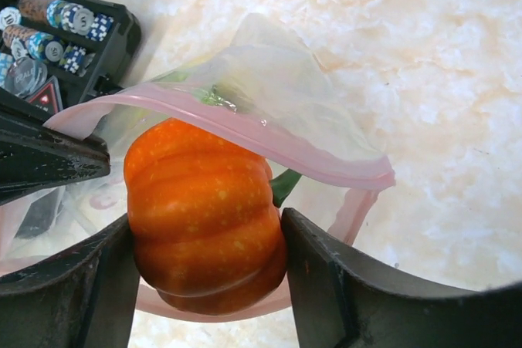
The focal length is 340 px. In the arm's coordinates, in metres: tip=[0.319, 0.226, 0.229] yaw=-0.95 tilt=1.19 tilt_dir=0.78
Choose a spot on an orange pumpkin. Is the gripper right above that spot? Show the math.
Orange pumpkin: at (203, 214)
Where the gripper would land: (214, 215)
Offset right in the image ~ 0.014 m, ignoring height (the point only appears left of the landing spot because of the viewpoint)
Offset up in the image ~ -0.006 m
Image right, in the arm's axes = (cos(yaw), sin(yaw)) = (cos(-0.95), sin(-0.95)) = (0.582, -0.813)
Image up, in the arm's axes = (-sin(yaw), cos(yaw)) = (0.813, 0.582)
Move = offset right * image right + offset up * image up = 0.014 * (0.582, -0.813) + (-0.006) * (0.813, 0.582) = (0.003, -0.015) m
New position = tip + move = (0.319, 0.226) + (0.003, -0.015) = (0.322, 0.211) m
Length of the move = sqrt(0.003**2 + (-0.015)**2) = 0.015 m
Lined up (within 0.02 m)? 0.015 < 0.02, so yes
